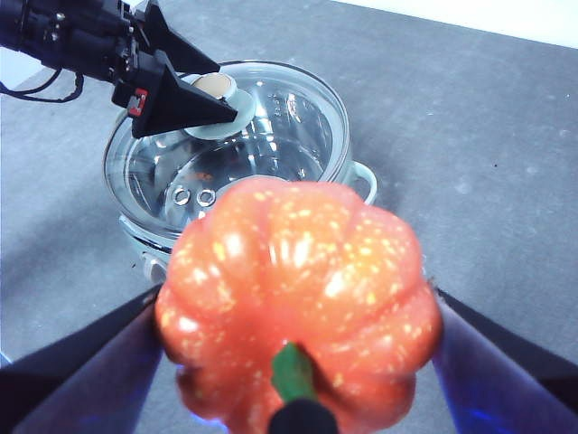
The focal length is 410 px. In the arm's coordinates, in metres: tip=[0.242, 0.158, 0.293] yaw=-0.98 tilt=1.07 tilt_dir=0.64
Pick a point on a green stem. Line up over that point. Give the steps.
Green stem: pixel (291, 372)
Where the gripper would land: (295, 294)
Gap right in the image ≈ 0.001 m
Gap up in the image ≈ -0.036 m
Image right, in the arm's axes = (cos(yaw), sin(yaw)) = (cos(-0.98), sin(-0.98)) = (0.557, -0.830)
Image up, in the arm's axes = (-sin(yaw), cos(yaw)) = (0.830, 0.557)
Move = gap right * image right + gap up * image up = 0.001 * (0.557, -0.830) + (-0.036) * (0.830, 0.557) = (-0.029, -0.021) m
Target = tip + move = (0.242, 0.158) + (-0.029, -0.021) = (0.213, 0.137) m
Distance to move = sqrt((-0.029)^2 + (-0.021)^2) = 0.036 m
Lined up to begin with (within 0.02 m)? 0.036 >= 0.02, so no
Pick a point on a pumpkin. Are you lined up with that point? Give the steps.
Pumpkin: pixel (298, 308)
Where the gripper would land: (295, 294)
Gap right in the image ≈ 0.003 m
Gap up in the image ≈ -0.020 m
Image right, in the arm's axes = (cos(yaw), sin(yaw)) = (cos(-0.98), sin(-0.98)) = (0.557, -0.830)
Image up, in the arm's axes = (-sin(yaw), cos(yaw)) = (0.830, 0.557)
Move = gap right * image right + gap up * image up = 0.003 * (0.557, -0.830) + (-0.020) * (0.830, 0.557) = (-0.015, -0.014) m
Target = tip + move = (0.242, 0.158) + (-0.015, -0.014) = (0.227, 0.144) m
Distance to move = sqrt((-0.015)^2 + (-0.014)^2) = 0.021 m
Lined up (within 0.02 m)? 0.021 >= 0.02, so no
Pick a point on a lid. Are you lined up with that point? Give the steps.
Lid: pixel (272, 136)
Where the gripper would land: (295, 294)
Gap right in the image ≈ -0.045 m
Gap up in the image ≈ 0.328 m
Image right, in the arm's axes = (cos(yaw), sin(yaw)) = (cos(-0.98), sin(-0.98)) = (0.557, -0.830)
Image up, in the arm's axes = (-sin(yaw), cos(yaw)) = (0.830, 0.557)
Move = gap right * image right + gap up * image up = -0.045 * (0.557, -0.830) + 0.328 * (0.830, 0.557) = (0.247, 0.220) m
Target = tip + move = (0.242, 0.158) + (0.247, 0.220) = (0.489, 0.378) m
Distance to move = sqrt(0.247^2 + 0.220^2) = 0.331 m
Lined up (within 0.02 m)? 0.331 >= 0.02, so no
